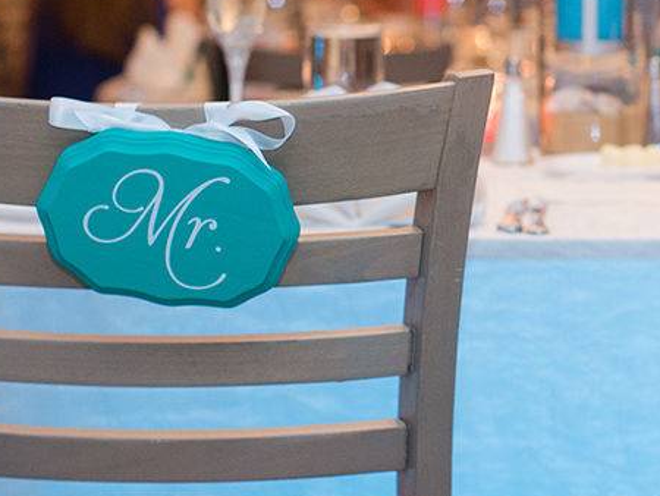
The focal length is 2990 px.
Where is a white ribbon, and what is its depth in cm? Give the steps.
Pixel: (209, 126)
Edges: (47, 112), (294, 129)
Apparent size = sqrt((294 - 47)^2 + (129 - 112)^2) = 248 px
Physical size: about 16.9 cm
Depth = focal length * physical size / apparent size = 2990 * 16.9 / 248 = 203.8 cm
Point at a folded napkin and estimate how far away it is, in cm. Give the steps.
Pixel: (163, 66)
Edges: (101, 100), (203, 40)
Apparent size = sqrt((203 - 101)^2 + (100 - 40)^2) = 118 px
Physical size: about 14.6 cm
Depth = focal length * physical size / apparent size = 2990 * 14.6 / 118 = 369.9 cm
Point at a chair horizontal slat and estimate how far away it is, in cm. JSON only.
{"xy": [33, 146], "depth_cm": 205.3}
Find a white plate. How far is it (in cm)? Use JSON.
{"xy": [609, 170], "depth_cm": 270.1}
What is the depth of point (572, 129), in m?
2.894
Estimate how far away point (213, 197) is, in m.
2.024
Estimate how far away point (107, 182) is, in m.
2.027
